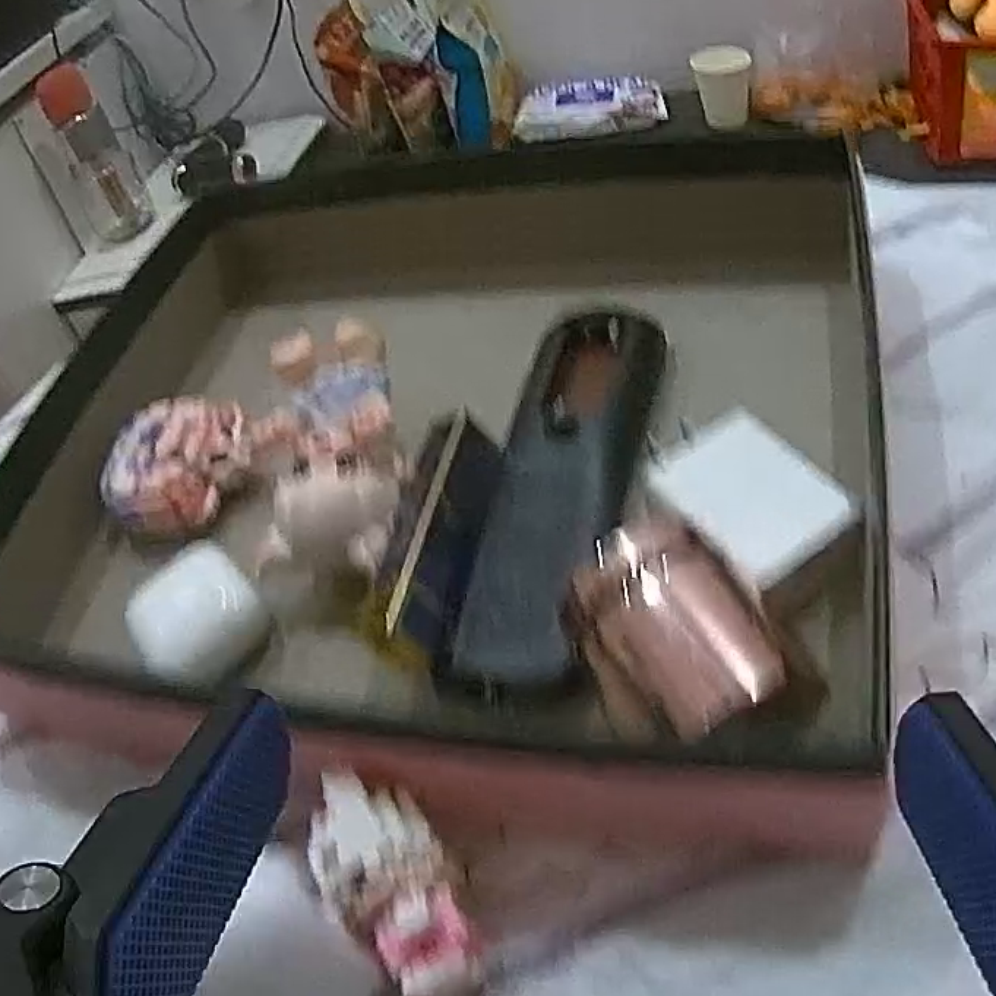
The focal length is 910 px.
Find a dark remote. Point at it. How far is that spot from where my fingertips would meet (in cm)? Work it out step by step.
Where the fingertips would meet: pixel (595, 715), depth ≈ 12.9 cm
Dark remote: pixel (553, 492), depth ≈ 26.5 cm
Ahead = object depth - fingertip depth = 26.5 - 12.9 = 13.6 cm
Right of the fingertips ≈ -1.1 cm
Down from the fingertips ≈ -2.9 cm
Straight-line distance = √(ahead² + right² + down²) = √(13.6² + (-1.1)² + (-2.9)²) = 13.9 cm
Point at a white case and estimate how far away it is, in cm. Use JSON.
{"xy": [192, 612], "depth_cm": 25.0}
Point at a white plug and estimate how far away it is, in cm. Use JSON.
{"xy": [285, 987], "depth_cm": 16.4}
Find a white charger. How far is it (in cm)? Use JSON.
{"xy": [761, 498], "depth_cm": 23.9}
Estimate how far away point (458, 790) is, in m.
0.194
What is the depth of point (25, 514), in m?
0.274
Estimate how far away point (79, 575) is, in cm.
29.5
